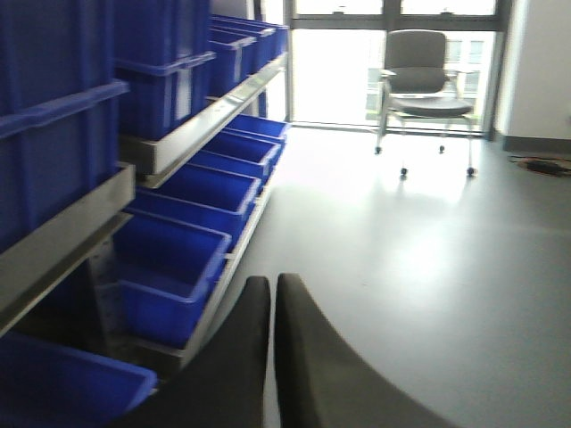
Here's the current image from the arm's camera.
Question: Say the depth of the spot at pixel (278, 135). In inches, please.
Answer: Around 99.9 in.

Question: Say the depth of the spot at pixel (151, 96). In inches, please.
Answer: Around 34.6 in.

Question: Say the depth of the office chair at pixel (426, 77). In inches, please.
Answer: Around 125.8 in.

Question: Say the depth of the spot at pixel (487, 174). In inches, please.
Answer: Around 112.6 in.

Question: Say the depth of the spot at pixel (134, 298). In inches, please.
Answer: Around 43.7 in.

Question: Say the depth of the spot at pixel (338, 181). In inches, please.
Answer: Around 110.1 in.

